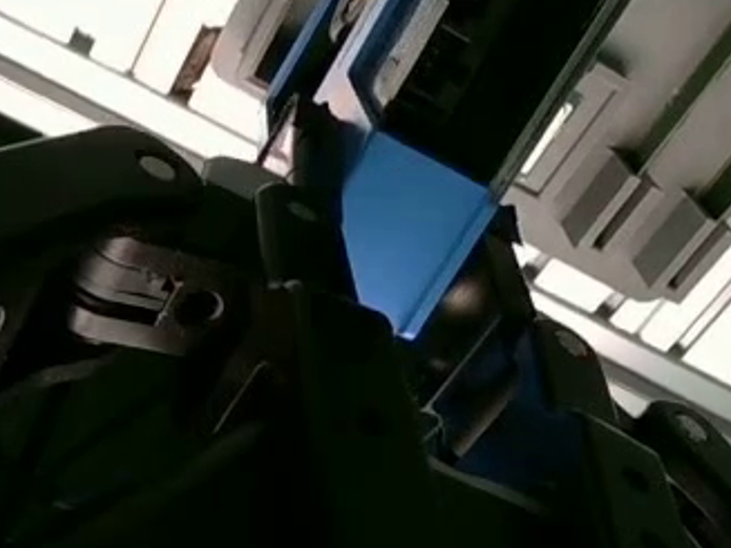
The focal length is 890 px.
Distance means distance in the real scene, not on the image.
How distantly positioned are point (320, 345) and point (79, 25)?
0.875 ft

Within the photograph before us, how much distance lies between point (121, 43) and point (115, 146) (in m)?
0.230

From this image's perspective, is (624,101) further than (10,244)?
Yes

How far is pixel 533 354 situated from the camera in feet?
0.388

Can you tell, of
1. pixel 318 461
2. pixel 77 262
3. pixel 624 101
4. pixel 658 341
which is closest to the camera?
pixel 318 461

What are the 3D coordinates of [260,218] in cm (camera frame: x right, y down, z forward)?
(-1.4, -0.7, 11.3)

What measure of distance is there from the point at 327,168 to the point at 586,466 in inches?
2.43

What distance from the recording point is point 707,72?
1.056ft

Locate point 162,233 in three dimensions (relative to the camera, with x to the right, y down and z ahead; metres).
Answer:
(-0.025, -0.005, 0.106)

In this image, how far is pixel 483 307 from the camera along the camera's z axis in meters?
0.132

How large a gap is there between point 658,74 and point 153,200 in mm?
267

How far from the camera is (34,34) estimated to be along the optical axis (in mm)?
315

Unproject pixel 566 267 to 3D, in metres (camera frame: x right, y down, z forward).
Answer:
(0.083, -0.003, 0.370)

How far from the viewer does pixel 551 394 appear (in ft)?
0.362

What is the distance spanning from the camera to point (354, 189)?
0.413 ft

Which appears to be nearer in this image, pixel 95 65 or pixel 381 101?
pixel 381 101

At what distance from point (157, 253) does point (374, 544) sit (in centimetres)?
4.8

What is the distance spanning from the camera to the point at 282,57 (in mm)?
292

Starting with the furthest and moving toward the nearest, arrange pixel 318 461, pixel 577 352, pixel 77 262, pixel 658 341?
pixel 658 341 > pixel 577 352 > pixel 77 262 > pixel 318 461

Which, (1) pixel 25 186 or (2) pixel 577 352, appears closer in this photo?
(1) pixel 25 186

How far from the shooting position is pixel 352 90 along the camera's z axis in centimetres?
14.1

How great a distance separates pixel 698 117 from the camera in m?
0.332
